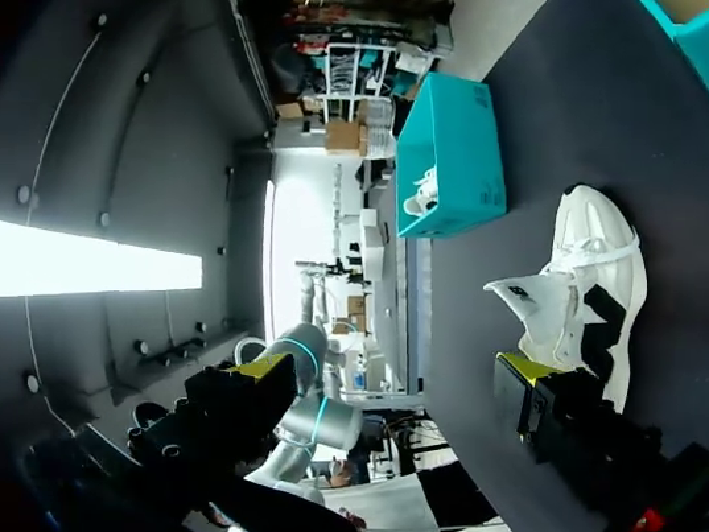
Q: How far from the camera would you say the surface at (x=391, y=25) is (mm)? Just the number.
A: 2248
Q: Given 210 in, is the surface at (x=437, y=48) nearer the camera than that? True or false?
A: true
